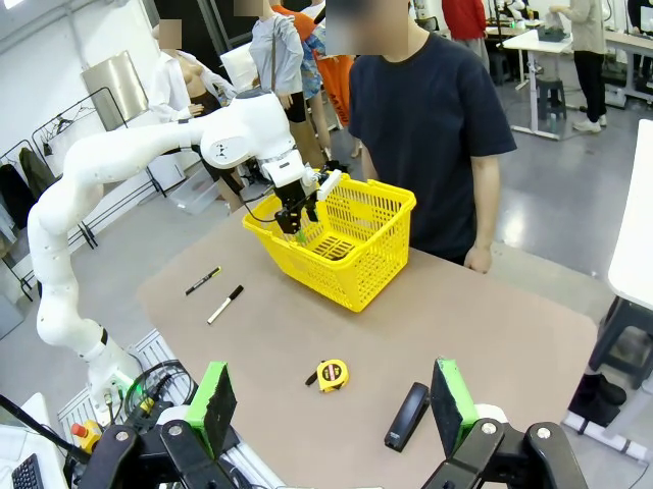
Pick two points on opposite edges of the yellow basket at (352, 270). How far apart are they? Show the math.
Real size ≈ 27.3 cm
Edges: (302, 282), (358, 181)
Apparent size = √((358 − 302)² + (282 − 181)²) = 115 px
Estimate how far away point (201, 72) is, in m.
2.210
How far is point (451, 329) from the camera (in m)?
0.706
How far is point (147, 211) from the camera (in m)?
3.897
